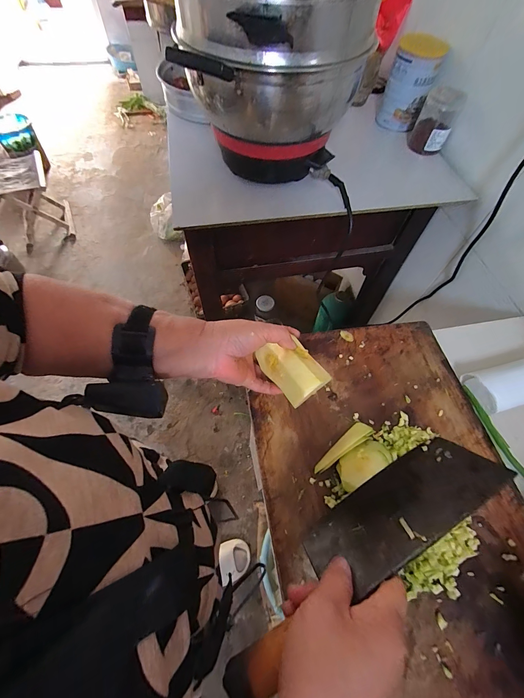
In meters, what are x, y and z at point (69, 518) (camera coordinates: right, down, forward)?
(-0.107, 0.095, 0.164)

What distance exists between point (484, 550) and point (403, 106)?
2.783 ft

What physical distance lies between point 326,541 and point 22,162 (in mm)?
2295

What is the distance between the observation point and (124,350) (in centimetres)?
27.4

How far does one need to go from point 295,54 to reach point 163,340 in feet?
1.317

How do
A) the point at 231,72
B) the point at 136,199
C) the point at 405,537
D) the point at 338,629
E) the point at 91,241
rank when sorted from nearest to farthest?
the point at 338,629 < the point at 405,537 < the point at 231,72 < the point at 91,241 < the point at 136,199

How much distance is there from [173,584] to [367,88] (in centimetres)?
105.7

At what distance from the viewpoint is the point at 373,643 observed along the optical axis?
0.184 meters

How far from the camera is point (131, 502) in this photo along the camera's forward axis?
0.210m

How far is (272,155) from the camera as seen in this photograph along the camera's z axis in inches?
20.51

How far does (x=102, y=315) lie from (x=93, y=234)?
6.215 ft

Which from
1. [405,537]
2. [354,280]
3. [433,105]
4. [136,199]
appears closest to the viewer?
[405,537]

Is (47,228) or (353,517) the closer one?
(353,517)

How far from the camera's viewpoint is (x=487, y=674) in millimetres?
282

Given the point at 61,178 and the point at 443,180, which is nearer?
the point at 443,180

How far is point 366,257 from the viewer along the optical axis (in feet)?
2.693

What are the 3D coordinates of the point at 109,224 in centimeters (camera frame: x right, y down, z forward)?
(-96.9, -79.3, 186.2)

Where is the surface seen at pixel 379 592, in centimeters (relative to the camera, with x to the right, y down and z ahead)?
(8.6, 17.9, 21.5)

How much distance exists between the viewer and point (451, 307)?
0.697 meters

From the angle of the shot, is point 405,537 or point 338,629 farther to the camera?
point 405,537

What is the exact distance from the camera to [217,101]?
50.7 cm

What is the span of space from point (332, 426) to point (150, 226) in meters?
1.885

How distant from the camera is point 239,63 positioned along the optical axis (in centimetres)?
38.4
